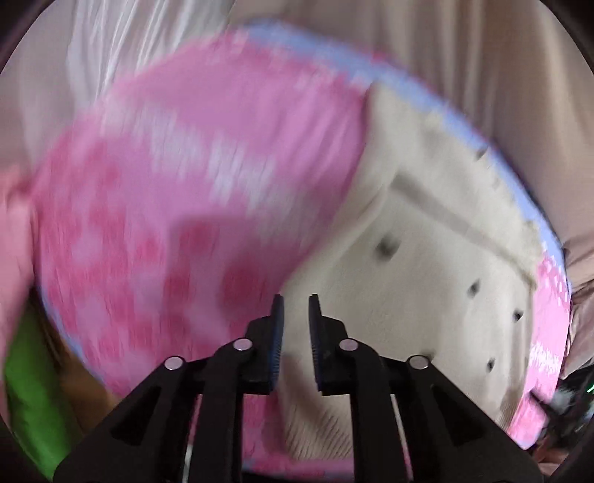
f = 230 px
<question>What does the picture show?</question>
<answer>A black two-fingered gripper is held over a cream garment with dark spots, lying on a pink patterned cloth with a blue edge.</answer>
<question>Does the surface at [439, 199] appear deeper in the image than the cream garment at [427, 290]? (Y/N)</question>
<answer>Y</answer>
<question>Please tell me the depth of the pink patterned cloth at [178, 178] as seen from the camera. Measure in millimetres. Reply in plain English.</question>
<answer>Roughly 193 mm.</answer>
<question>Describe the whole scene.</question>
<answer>A slightly blurry wrist-camera view looks down past two black gripper fingers with visible screws. Below them, a cream garment with dark spots lies on a bright pink patterned cloth edged in blue. Pale draped fabric runs along the top, and something pink and something green show at the left edge.</answer>
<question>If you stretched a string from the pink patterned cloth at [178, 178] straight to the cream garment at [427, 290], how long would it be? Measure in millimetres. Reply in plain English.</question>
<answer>About 273 mm.</answer>
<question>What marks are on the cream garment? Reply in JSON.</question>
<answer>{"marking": "scattered small spots", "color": "dark"}</answer>
